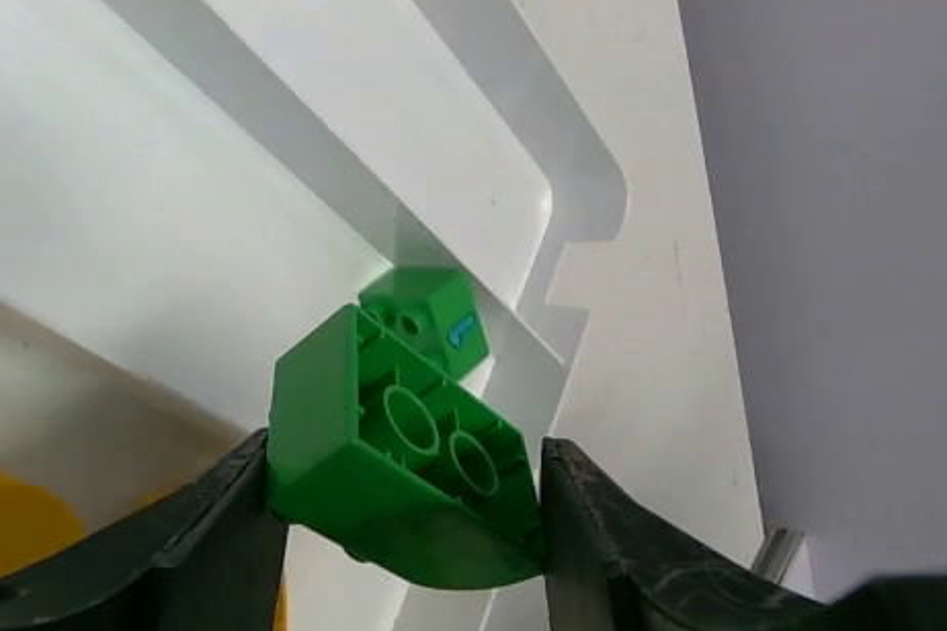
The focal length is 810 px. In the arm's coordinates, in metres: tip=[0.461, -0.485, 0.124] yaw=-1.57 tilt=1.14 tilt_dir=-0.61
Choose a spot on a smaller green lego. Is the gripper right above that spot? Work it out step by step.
Smaller green lego: at (425, 304)
Where the gripper would land: (414, 452)
Error right in the image ≈ 0.075 m
Error up in the image ≈ 0.031 m
Image right, in the arm's axes = (cos(yaw), sin(yaw)) = (cos(-1.57), sin(-1.57)) = (0.001, -1.000)
Image up, in the arm's axes = (-sin(yaw), cos(yaw)) = (1.000, 0.001)
Move = error right · image right + error up · image up = 0.075 · (0.001, -1.000) + 0.031 · (1.000, 0.001) = (0.031, -0.075) m
Goal = tip + move = (0.461, -0.485) + (0.031, -0.075) = (0.492, -0.560) m
Length of the move = √(0.031² + (-0.075)²) = 0.081 m
Lined up (within 0.02 m)? 0.081 ≥ 0.02, so no
